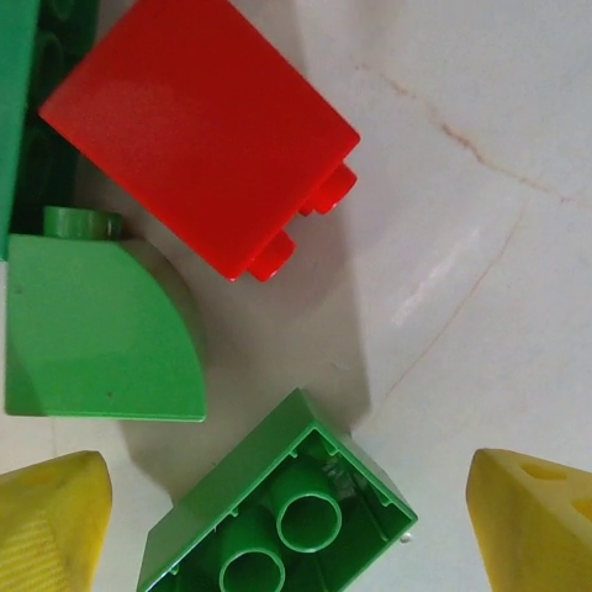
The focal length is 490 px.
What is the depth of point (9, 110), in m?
0.070
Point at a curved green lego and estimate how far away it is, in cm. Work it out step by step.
Location: (100, 344)
Opposite edges: (7, 324), (195, 331)
Size in pixels = √((195 − 7)² + (331 − 324)²) = 188 px
Real size ≈ 2.8 cm
Distance from the camera = focal length × real size / size in pixels = 490 × 2.8 / 188 = 7.3 cm
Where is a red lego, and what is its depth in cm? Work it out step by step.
Location: (185, 105)
Opposite edges: (107, 34), (307, 214)
Size in pixels = √((307 − 107)² + (214 − 34)²) = 269 px
Real size ≈ 4.3 cm
Distance from the camera = focal length × real size / size in pixels = 490 × 4.3 / 269 = 7.8 cm
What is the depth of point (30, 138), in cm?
7.4
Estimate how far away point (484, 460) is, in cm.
8.7
